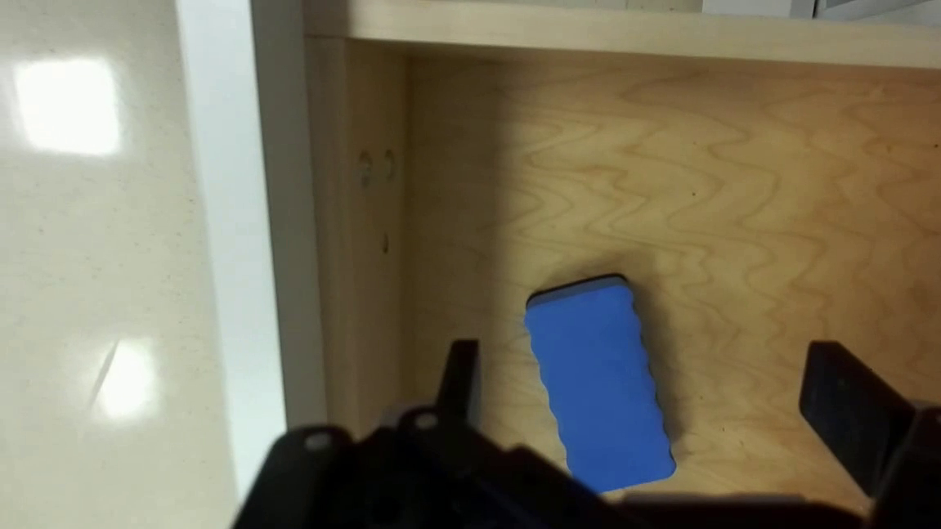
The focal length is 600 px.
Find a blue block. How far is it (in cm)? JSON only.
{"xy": [583, 321], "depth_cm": 30.4}
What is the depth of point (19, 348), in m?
0.34
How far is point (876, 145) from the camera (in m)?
0.28
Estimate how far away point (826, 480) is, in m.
0.34
